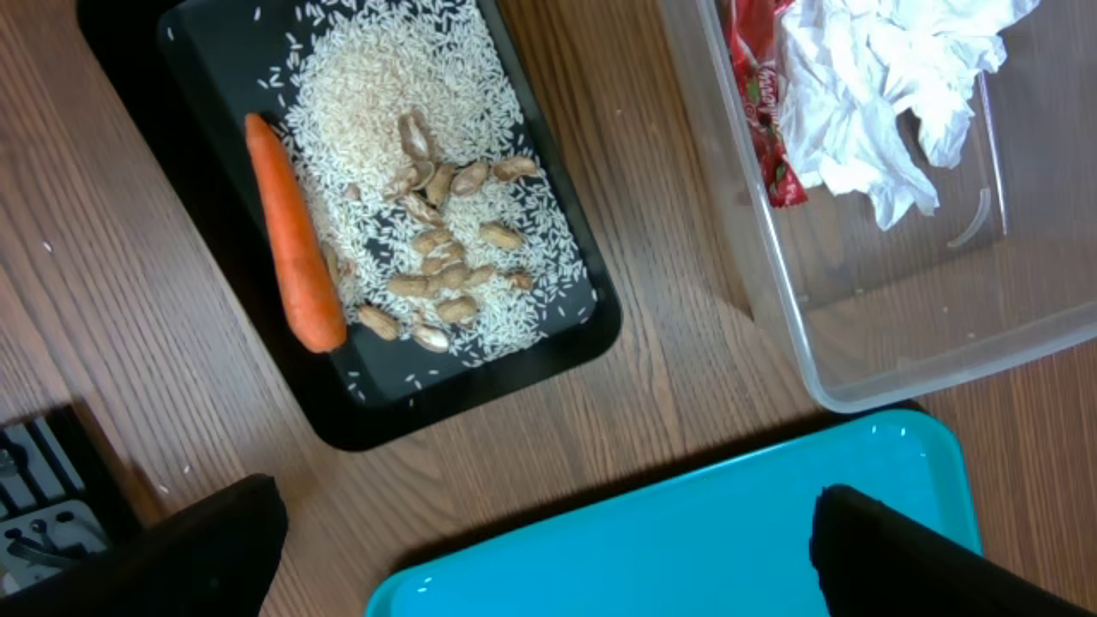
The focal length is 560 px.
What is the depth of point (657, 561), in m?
0.39
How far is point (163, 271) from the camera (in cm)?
32.8
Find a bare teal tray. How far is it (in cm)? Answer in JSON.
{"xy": [688, 547], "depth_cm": 38.4}
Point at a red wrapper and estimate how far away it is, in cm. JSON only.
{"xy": [756, 77], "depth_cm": 27.1}
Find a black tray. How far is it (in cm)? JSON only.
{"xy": [196, 139], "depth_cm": 30.2}
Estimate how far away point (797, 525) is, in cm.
38.3
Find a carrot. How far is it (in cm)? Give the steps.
Location: (311, 299)
Edge pixels: (248, 115), (326, 350)
Size in pixels = sqrt((326 - 248)^2 + (350 - 115)^2) = 248 px
Real size ≈ 13.4 cm
Depth = focal length * real size / size in pixels = 560 * 13.4 / 248 = 30.3 cm
